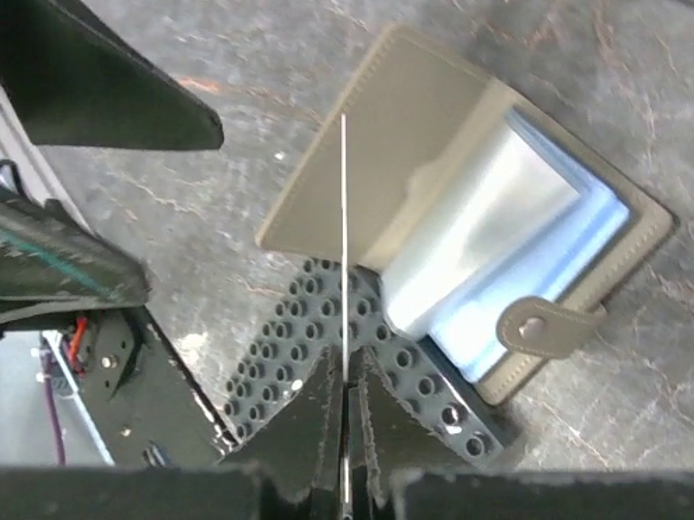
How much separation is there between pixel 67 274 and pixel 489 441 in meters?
0.168

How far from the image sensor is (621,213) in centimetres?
21.9

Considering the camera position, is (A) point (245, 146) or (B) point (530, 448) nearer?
(B) point (530, 448)

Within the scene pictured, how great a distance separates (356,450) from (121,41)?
0.176 m

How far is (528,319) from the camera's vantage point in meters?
0.202

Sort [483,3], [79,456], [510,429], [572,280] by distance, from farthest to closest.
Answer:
[79,456] → [483,3] → [510,429] → [572,280]

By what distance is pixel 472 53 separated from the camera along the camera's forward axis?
10.85 inches

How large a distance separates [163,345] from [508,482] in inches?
16.78

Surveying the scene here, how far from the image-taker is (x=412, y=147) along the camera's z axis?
26.2cm

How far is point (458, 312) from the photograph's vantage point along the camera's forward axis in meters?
0.254

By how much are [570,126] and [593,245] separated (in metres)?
0.052

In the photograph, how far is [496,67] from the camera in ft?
0.877

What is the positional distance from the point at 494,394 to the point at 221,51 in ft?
0.925

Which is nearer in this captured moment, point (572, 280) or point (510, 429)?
point (572, 280)

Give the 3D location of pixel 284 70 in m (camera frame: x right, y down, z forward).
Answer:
(-0.036, -0.110, 0.359)

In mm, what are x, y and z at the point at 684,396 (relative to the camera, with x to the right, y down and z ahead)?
(120, 49, 210)

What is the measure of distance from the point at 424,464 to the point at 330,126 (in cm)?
18.0

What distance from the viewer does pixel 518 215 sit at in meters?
0.234

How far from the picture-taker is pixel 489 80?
0.846 ft

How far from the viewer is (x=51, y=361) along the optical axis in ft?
1.801

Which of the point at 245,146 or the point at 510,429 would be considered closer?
the point at 510,429

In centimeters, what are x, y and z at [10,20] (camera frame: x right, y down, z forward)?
(-10.9, -7.8, 20.0)

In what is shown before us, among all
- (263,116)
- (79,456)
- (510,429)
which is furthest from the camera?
(79,456)
